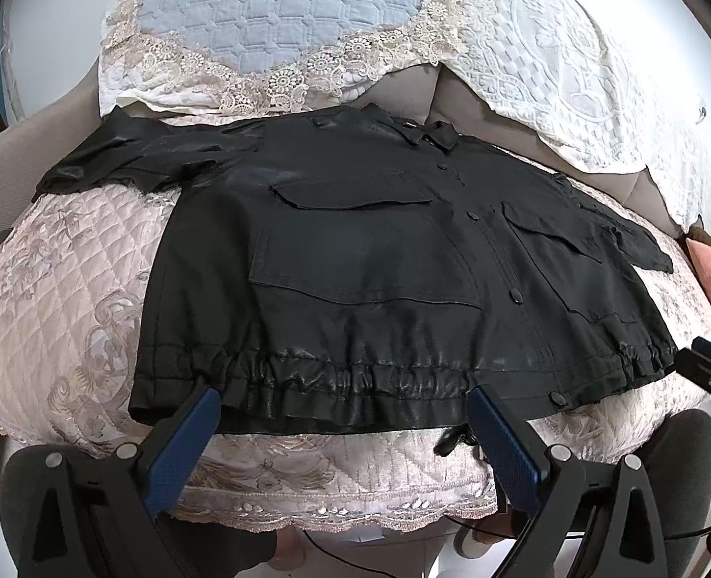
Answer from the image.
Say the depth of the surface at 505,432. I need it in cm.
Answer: 7.9
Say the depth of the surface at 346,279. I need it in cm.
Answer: 20.9
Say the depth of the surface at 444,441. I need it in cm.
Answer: 16.3
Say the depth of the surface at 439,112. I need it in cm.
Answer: 54.8
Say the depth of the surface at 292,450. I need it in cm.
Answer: 14.9
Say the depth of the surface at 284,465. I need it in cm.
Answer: 14.6
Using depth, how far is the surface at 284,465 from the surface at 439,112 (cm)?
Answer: 66.2
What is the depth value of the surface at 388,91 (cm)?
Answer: 48.4
